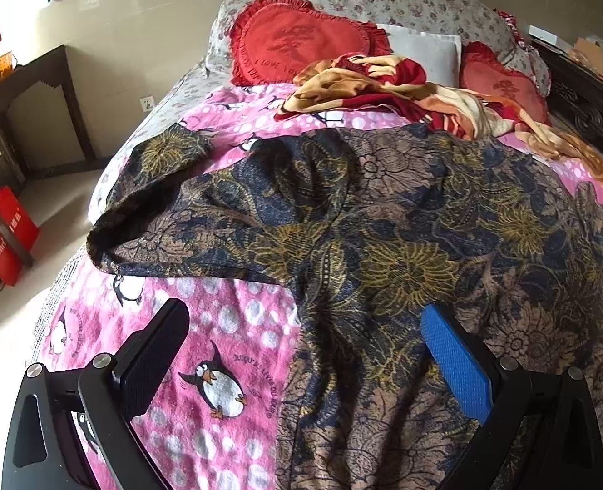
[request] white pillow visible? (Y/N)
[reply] Y
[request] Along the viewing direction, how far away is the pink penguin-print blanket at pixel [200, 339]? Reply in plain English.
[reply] The pink penguin-print blanket at pixel [200, 339] has a depth from the camera of 20.5 centimeters.
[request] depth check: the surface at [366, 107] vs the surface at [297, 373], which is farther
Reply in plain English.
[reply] In this photo, of the surface at [366, 107] and the surface at [297, 373], the more distant one is the surface at [366, 107].
